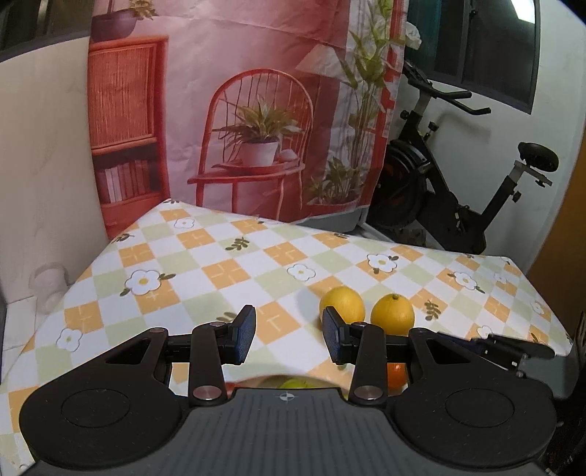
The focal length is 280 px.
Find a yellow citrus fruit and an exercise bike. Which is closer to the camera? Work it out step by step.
Yellow citrus fruit: at (344, 300), depth ≈ 30.4 cm
Exercise bike: at (401, 199), depth ≈ 132.8 cm
Depths: 30.4 < 132.8
Closer to the camera: yellow citrus fruit
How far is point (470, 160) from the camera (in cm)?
119.8
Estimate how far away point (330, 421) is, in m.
0.051
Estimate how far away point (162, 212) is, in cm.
51.5
